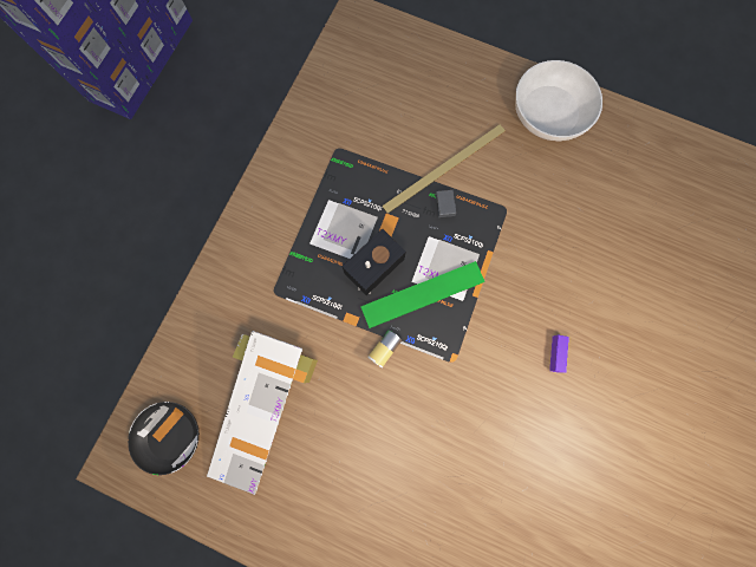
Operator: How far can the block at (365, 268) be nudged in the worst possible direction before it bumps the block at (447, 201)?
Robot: 87 mm.
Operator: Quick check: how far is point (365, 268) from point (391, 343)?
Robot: 113 mm.
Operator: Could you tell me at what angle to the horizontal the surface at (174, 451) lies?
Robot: 1 deg.
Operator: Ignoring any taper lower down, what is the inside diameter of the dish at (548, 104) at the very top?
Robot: 133 mm.
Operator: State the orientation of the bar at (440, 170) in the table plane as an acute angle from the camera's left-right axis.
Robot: 36 deg.
